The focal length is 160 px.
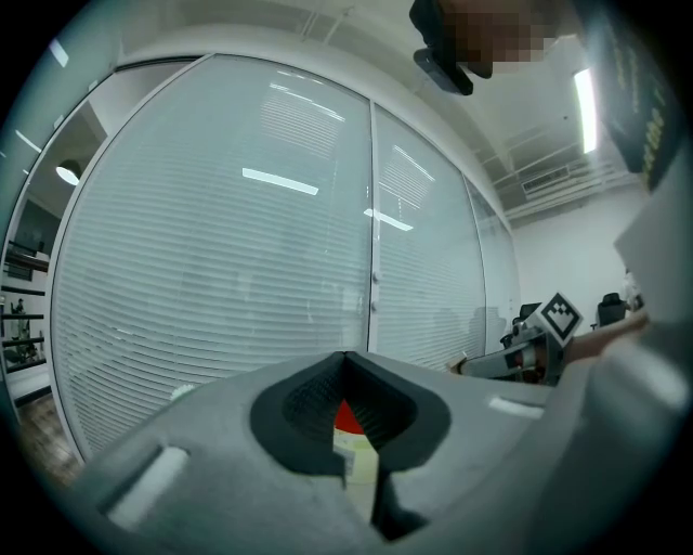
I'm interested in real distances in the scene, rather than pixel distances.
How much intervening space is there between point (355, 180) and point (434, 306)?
2.064ft

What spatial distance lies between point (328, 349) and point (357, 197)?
20.51 inches

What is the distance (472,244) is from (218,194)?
142.8cm

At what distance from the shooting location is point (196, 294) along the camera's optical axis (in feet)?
0.990

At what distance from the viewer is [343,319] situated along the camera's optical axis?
0.474 metres

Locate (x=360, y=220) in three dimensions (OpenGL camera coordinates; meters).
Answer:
(0.044, 0.196, -0.555)

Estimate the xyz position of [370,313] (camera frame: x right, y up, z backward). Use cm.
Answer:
(7.4, -11.9, -51.1)

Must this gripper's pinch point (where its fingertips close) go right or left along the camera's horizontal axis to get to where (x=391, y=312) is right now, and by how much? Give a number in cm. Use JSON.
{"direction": "right", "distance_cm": 14.6}

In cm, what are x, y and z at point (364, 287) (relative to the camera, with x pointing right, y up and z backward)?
(5.4, -3.7, -52.2)

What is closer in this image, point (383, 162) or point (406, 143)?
point (383, 162)

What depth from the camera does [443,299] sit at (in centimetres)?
72.1

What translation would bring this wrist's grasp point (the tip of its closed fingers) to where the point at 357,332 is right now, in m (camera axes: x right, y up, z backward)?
(0.024, -0.119, -0.379)

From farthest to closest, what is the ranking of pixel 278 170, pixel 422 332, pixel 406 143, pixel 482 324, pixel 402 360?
pixel 482 324 → pixel 406 143 → pixel 422 332 → pixel 402 360 → pixel 278 170

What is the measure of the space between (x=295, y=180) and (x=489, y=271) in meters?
1.567

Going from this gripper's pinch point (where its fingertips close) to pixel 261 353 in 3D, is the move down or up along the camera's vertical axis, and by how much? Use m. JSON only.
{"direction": "down", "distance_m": 0.138}

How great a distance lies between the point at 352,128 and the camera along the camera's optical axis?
625mm

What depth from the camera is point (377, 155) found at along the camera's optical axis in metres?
0.655

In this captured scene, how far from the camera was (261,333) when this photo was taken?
14.31 inches

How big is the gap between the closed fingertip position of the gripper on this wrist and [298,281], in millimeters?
349

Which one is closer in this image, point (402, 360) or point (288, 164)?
point (288, 164)

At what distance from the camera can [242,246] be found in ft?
1.208

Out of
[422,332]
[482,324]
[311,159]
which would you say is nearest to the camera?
[311,159]

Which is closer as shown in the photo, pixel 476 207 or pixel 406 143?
pixel 406 143

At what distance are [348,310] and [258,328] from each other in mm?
253

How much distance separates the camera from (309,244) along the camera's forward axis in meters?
0.457

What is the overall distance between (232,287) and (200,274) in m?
0.085

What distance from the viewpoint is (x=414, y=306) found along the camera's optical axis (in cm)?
61.5
